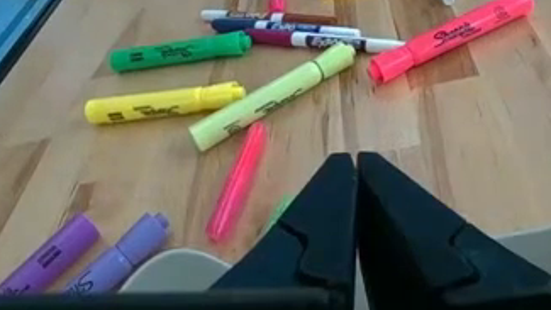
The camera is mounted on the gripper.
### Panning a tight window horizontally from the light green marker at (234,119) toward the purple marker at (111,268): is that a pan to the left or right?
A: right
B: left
B

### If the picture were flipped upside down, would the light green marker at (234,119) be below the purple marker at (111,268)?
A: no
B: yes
B

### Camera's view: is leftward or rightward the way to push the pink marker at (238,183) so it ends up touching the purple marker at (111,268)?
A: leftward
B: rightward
A

